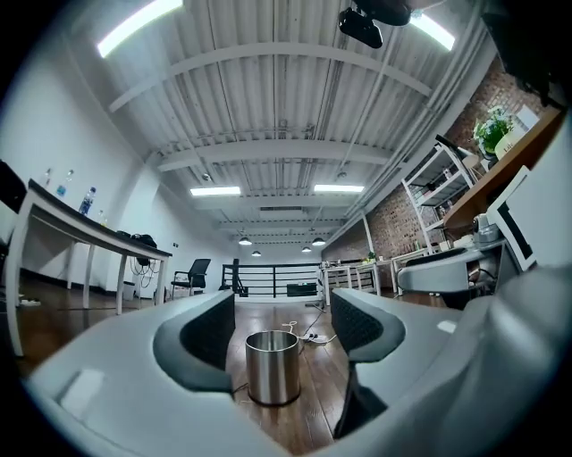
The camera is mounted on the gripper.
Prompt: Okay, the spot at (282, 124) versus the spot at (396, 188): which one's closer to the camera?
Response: spot at (282, 124)

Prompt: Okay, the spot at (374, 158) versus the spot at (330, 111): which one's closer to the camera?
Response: spot at (330, 111)

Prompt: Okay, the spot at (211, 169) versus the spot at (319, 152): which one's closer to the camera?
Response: spot at (319, 152)

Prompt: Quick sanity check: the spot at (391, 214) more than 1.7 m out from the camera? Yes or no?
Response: Yes

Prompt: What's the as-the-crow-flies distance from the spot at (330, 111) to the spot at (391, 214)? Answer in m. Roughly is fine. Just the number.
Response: 2.8

